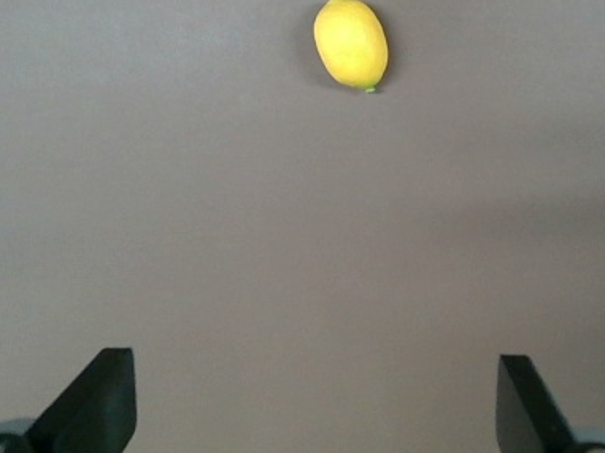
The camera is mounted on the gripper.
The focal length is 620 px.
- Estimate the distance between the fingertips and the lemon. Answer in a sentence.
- The gap from the gripper tips to the lemon is around 16 in.
